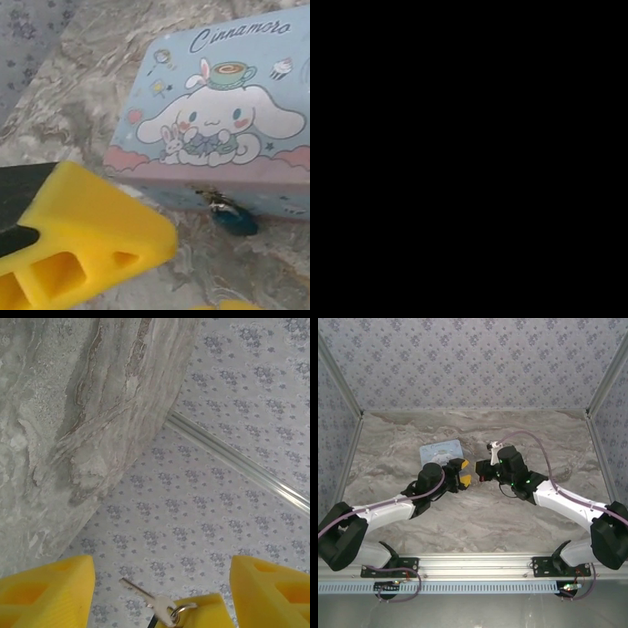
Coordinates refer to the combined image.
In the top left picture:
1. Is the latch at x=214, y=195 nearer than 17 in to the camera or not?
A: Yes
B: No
A
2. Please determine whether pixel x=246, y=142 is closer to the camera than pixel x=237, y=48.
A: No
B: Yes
B
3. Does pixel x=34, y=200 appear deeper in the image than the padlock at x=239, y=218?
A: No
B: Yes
A
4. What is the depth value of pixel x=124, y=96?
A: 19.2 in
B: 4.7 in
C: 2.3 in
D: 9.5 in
A
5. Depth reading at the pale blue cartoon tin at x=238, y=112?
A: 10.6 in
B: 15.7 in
A
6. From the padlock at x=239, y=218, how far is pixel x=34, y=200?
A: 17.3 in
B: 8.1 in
B
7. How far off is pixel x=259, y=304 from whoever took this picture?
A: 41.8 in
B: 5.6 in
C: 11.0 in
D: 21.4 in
C
